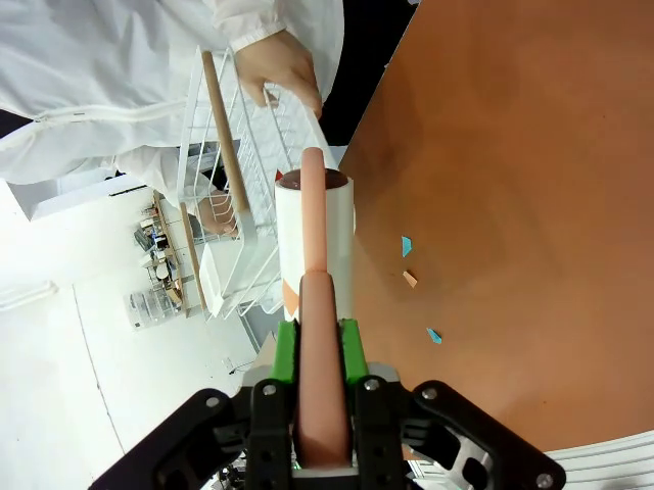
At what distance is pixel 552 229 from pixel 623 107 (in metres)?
0.161

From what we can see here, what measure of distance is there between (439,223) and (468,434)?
1.505 ft

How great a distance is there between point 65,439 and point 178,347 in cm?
204.3

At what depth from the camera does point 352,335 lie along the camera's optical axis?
5.37 inches

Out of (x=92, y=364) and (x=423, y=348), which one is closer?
(x=423, y=348)

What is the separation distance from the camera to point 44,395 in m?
3.408

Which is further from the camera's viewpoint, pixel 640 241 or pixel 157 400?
pixel 157 400

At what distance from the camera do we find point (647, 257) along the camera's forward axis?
0.870 feet

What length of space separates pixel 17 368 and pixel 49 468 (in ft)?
4.449

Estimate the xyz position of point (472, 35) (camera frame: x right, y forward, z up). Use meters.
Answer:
(0.172, 0.362, 0.257)

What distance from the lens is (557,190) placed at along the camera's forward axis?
342 mm

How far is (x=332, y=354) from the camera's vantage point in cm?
12.6

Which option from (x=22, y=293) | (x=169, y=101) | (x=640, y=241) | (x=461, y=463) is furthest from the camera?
(x=22, y=293)

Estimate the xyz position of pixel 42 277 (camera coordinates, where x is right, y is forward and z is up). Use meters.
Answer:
(-3.859, 3.938, -0.341)

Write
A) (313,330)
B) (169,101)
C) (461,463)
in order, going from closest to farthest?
(461,463) → (313,330) → (169,101)

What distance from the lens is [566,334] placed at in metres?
0.371

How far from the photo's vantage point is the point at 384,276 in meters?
0.677

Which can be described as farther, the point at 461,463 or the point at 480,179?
the point at 480,179

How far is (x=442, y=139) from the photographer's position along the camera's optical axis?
46.2 cm

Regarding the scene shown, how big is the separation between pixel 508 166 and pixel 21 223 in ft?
15.679

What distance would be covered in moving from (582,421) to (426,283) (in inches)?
12.80

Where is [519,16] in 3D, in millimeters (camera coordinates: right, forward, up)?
(207, 302, 253)

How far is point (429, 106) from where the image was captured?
0.461m
